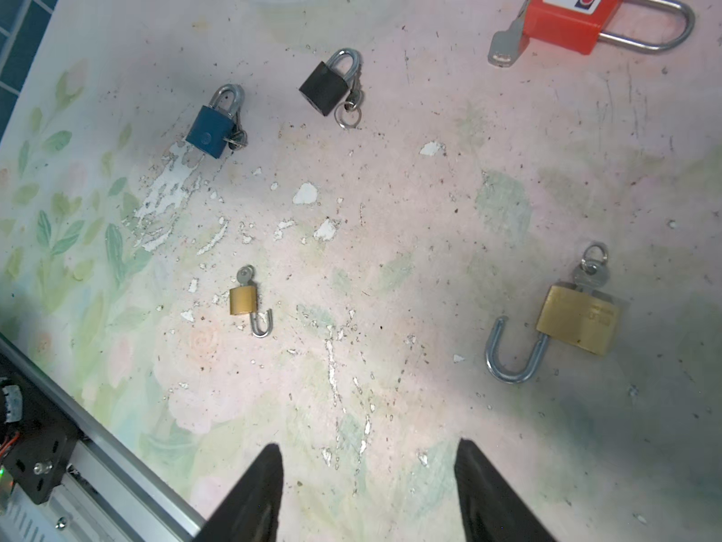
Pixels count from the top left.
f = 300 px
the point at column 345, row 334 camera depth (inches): 8.6
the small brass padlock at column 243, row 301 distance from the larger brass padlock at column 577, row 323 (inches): 8.8
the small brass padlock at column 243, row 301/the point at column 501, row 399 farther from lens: small brass padlock at column 243, row 301
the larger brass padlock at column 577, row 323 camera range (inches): 6.5
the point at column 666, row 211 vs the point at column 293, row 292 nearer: point at column 666, row 211
